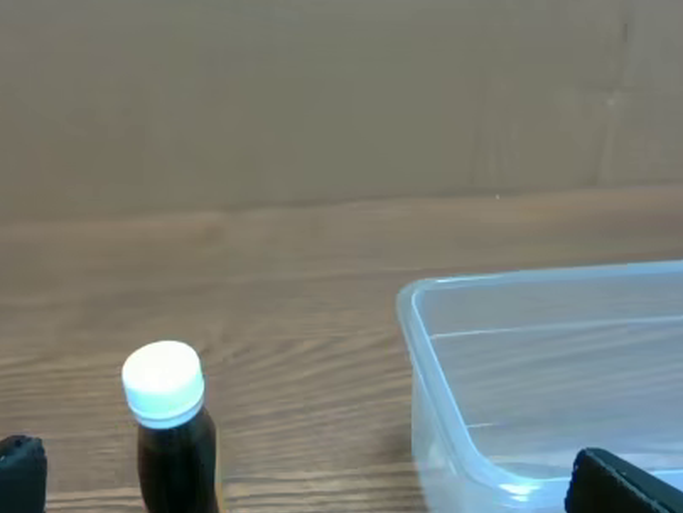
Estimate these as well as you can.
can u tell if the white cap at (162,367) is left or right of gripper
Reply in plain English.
My answer: left.
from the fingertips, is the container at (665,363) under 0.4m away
yes
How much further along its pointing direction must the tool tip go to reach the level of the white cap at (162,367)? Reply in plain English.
That'd be 0.099m.
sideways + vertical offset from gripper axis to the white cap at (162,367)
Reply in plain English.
Shift 0.053m left and 0.050m down.
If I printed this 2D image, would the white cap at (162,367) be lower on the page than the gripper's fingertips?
No.
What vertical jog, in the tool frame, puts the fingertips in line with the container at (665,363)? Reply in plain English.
Shift 0.110m down.
